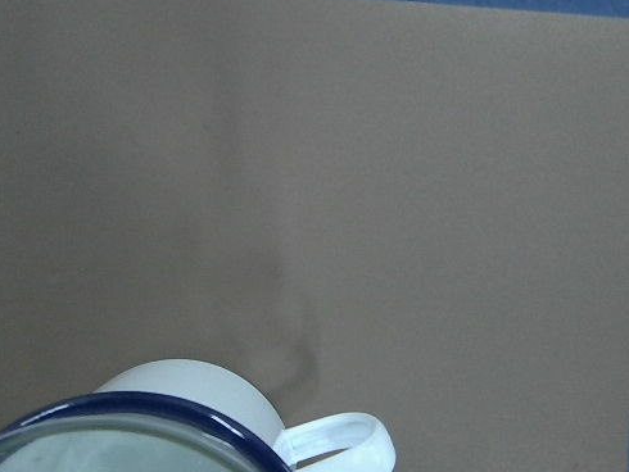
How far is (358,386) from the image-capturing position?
0.257 m

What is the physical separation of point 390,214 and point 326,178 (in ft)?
0.105

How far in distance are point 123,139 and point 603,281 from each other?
21.7cm

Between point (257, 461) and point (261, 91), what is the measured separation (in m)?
0.155

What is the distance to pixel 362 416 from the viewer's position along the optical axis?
25.5 centimetres

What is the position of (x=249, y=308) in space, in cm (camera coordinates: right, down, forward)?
(-2.8, 3.1, 25.4)

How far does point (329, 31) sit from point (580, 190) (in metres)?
0.130

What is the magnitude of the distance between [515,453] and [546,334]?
0.175 ft

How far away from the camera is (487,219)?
26.3 cm

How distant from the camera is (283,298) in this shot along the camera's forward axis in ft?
0.839

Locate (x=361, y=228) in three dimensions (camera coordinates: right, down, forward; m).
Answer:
(0.020, -0.003, 0.259)

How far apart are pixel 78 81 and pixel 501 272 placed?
200 mm

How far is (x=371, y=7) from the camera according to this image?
26.3 centimetres

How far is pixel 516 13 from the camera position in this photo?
268 millimetres

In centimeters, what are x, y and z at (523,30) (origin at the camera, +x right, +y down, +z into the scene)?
(9.1, -9.0, 26.8)

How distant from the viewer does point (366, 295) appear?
25.8cm

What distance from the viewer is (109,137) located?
253 millimetres

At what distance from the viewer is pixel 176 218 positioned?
0.832 feet
